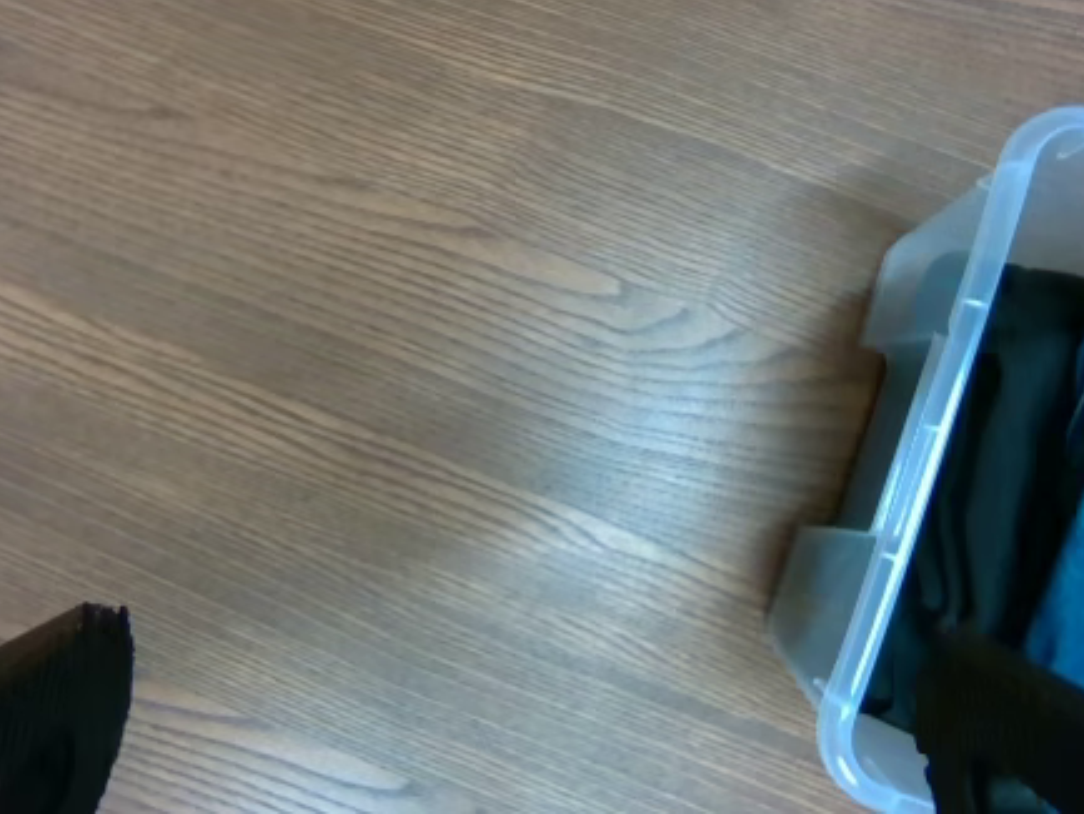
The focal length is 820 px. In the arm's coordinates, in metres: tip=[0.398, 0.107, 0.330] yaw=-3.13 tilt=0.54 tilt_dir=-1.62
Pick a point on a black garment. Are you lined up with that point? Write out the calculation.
Black garment: pixel (997, 517)
Going straight down, the gripper lands at: (493, 481)
Offset right in the picture ≈ 0.199 m
Offset up in the picture ≈ -0.006 m
Picture right, in the arm's axes = (cos(yaw), sin(yaw)) = (cos(-3.13), sin(-3.13)) = (-1.000, -0.012)
Picture up, in the arm's axes = (-sin(yaw), cos(yaw)) = (0.012, -1.000)
Move = offset right · picture right + offset up · picture up = 0.199 · (-1.000, -0.012) + (-0.006) · (0.012, -1.000) = (-0.199, 0.004) m
New position = tip + move = (0.398, 0.107) + (-0.199, 0.004) = (0.199, 0.111) m
Distance to move = √((-0.199)² + 0.004²) = 0.199 m
Lined up (within 0.02 m)? 0.199 ≥ 0.02, so no
